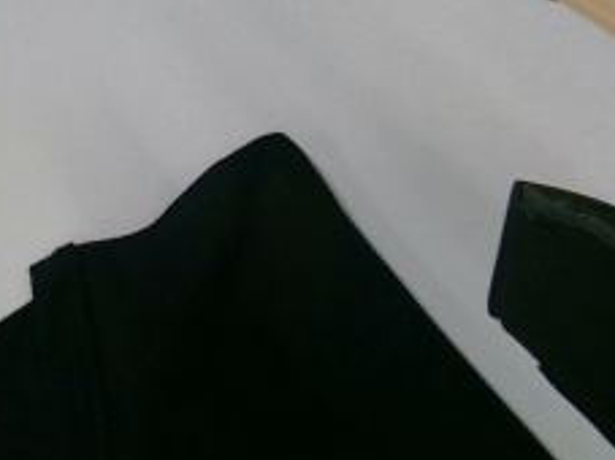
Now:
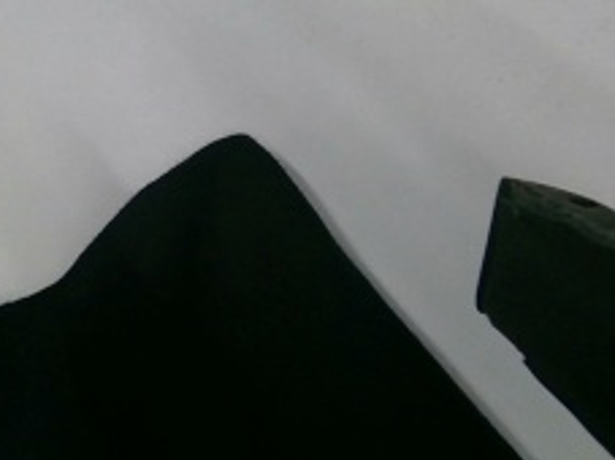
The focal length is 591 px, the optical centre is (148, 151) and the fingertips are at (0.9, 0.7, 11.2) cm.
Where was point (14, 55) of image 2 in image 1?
[105, 69]
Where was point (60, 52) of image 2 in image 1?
[140, 69]
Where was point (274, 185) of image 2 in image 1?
[305, 179]
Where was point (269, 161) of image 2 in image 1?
[301, 157]
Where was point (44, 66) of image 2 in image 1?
[128, 78]
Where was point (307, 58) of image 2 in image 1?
[327, 83]
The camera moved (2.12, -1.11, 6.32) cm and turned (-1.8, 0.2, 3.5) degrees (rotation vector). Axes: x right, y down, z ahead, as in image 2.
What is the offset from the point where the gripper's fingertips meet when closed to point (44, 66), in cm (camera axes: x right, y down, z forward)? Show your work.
Same point in image 1: (128, 78)
Lens distortion: small
With the camera's turn undone = (128, 78) rotated by (1.8, -0.2, -3.5) degrees = (121, 60)
Disparity in x = 121 - 44 = 77 px
Pixels from centre = 121 - 148 = -27 px
Depth = (focal length · move right - pixels from centre · move ahead) / disparity = (591 · 2.12 - (-27) · 6.32) / 77 = (1252.92 - (-170.64)) / 77 = 1423.56 / 77 = 18.5 cm
Right of the camera = (x - centre x) · depth / focal length = (44 - 148) · 18.5 / 591 = -3.3 cm
Down from the camera = (y - centre y) · depth / focal length = (66 - 151) · 18.5 / 591 = -2.7 cm
Offset = (right, down, depth) - fingertips = (-3.3, -2.7, 18.5) - (0.9, 0.7, 11.2) = (-4.2, -3.4, 7.3) cm
Between the fingers? no
